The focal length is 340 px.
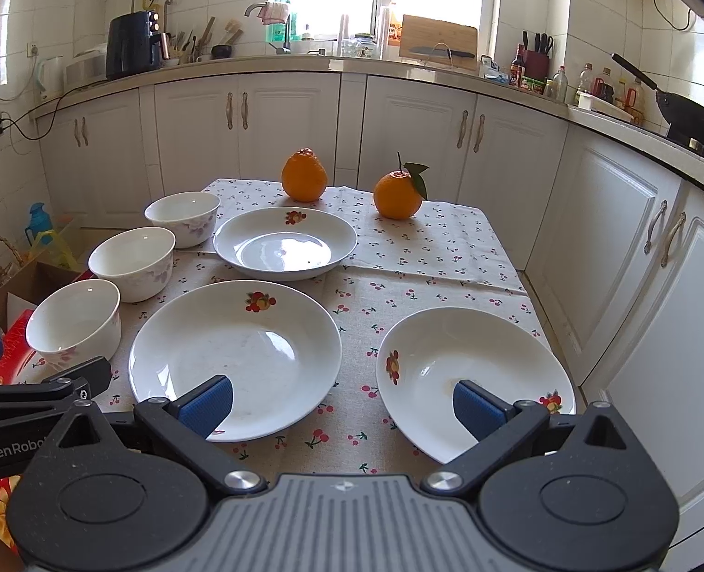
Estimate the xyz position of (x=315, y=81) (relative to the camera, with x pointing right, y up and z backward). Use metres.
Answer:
(-0.119, 0.701, -1.024)

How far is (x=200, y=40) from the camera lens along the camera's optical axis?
126.5 cm

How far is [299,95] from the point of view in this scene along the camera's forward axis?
105.5 cm

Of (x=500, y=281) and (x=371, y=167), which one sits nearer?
(x=500, y=281)

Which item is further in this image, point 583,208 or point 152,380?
point 583,208

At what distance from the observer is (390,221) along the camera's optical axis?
56.7cm

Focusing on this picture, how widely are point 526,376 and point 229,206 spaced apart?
20.37 inches

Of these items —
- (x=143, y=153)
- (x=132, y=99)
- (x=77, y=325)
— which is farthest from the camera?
(x=143, y=153)

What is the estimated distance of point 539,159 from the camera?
1.080 metres

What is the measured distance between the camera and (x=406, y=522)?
0.148 ft

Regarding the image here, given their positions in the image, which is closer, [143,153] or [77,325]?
[77,325]

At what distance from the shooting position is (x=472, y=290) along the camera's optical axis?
423 millimetres

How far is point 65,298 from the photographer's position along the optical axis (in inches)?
10.43

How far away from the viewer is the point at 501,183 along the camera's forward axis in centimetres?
116.1

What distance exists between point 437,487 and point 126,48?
1.644 meters

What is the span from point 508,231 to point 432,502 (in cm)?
138.9

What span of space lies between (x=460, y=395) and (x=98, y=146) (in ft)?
5.682

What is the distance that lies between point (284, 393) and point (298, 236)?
26.7 centimetres

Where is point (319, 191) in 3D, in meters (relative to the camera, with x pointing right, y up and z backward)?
(-0.056, 0.167, -0.588)

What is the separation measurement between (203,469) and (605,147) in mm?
1166

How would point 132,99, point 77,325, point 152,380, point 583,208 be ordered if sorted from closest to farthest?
point 152,380 < point 77,325 < point 583,208 < point 132,99

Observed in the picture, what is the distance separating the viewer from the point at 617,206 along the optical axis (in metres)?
0.734

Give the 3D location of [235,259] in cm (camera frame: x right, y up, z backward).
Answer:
(-14.4, 3.3, -40.9)
